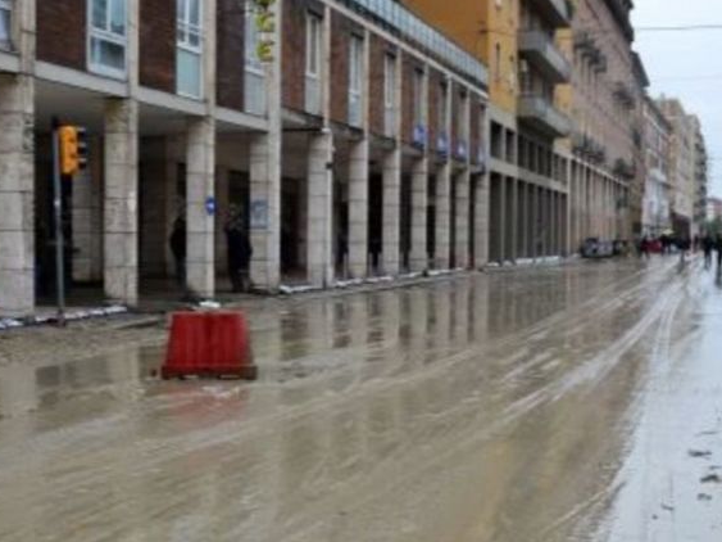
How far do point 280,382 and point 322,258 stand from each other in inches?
833

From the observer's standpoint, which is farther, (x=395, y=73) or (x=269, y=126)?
(x=395, y=73)

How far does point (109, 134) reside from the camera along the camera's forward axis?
24313mm

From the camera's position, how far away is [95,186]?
34.6 m

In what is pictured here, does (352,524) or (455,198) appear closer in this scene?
(352,524)

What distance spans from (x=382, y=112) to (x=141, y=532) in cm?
3422

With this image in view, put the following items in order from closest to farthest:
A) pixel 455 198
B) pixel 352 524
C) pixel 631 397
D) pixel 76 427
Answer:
pixel 352 524
pixel 76 427
pixel 631 397
pixel 455 198

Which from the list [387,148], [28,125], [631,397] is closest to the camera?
[631,397]

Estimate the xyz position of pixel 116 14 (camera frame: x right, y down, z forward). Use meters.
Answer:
(-4.46, -4.67, 23.75)

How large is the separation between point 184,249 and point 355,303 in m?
5.47

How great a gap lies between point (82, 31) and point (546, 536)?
56.7ft

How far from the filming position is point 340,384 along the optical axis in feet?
45.3

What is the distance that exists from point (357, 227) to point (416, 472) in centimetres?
3039

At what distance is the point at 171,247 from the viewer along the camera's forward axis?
3371 cm

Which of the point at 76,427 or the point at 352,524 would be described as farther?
the point at 76,427

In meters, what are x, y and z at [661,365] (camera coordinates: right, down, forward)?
(3.60, 1.14, 16.21)

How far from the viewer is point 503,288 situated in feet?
124

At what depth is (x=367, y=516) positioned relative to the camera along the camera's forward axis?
743cm

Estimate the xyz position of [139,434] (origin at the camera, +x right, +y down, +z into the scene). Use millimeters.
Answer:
(-1744, 1288, 10210)

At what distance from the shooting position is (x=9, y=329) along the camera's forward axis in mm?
19954

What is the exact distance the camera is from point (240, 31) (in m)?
29.5

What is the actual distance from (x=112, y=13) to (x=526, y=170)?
151ft

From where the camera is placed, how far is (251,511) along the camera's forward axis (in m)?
7.48
